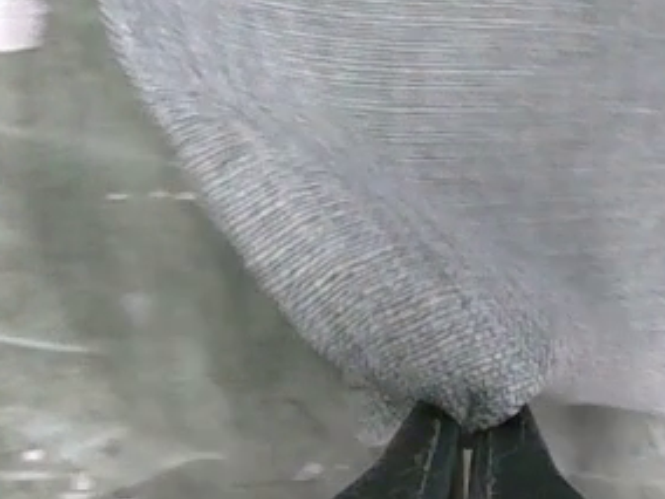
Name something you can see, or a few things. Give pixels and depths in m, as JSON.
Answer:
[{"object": "napkin", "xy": [631, 38], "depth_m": 0.178}]

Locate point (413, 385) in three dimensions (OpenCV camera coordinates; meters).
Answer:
(0.012, 0.019, 0.141)

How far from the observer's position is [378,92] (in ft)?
0.55

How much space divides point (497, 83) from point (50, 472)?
0.09 meters

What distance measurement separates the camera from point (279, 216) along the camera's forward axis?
0.15 metres

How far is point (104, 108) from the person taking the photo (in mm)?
159

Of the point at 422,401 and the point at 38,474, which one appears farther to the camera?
the point at 38,474

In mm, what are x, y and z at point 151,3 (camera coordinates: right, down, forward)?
(-25, -35, 155)

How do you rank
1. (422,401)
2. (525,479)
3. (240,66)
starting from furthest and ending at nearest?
(240,66), (422,401), (525,479)

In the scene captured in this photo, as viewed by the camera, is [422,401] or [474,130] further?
[474,130]

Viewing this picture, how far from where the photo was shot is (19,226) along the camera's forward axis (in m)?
0.16

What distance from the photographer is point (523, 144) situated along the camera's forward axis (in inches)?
6.82

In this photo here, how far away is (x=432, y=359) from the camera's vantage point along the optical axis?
13.8 centimetres

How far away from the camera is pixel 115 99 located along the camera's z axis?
0.523 feet

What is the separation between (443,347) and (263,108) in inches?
1.86

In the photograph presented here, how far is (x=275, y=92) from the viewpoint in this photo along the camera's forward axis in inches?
6.31
